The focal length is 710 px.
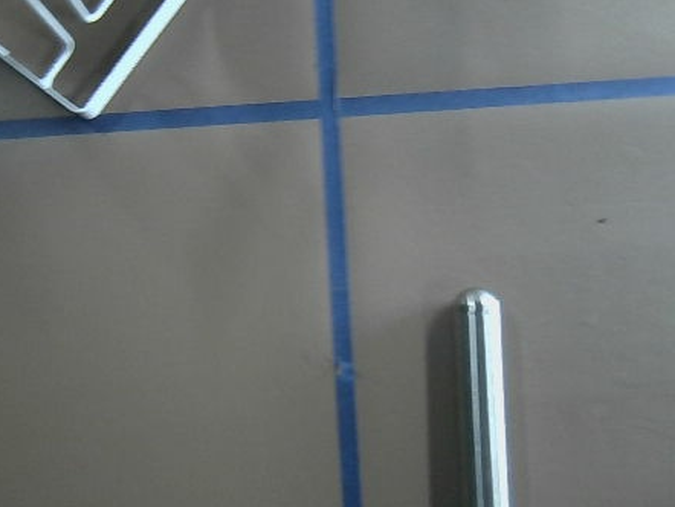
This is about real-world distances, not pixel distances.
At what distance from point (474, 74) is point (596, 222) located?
9.8 centimetres

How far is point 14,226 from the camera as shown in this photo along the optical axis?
1.188 feet

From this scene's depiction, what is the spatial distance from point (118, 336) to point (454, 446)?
179 millimetres

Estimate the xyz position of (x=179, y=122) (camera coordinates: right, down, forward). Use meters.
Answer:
(-0.081, -0.067, 0.368)

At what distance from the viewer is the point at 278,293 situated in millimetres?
361

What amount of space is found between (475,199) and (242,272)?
125mm

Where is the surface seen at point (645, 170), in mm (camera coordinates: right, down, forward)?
(158, -43, 369)

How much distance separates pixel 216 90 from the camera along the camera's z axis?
0.369m

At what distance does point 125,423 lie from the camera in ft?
1.164

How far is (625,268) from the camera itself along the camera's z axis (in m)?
0.364

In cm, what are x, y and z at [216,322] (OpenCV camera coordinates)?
(-6.2, 3.5, 36.0)

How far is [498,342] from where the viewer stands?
1.143ft

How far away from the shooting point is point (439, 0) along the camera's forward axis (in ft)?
1.229

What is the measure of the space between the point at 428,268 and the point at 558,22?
14.4cm

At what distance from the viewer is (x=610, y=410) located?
0.358m

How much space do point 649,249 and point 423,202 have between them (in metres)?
0.118

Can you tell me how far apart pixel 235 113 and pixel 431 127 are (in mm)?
100

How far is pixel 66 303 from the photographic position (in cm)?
35.9
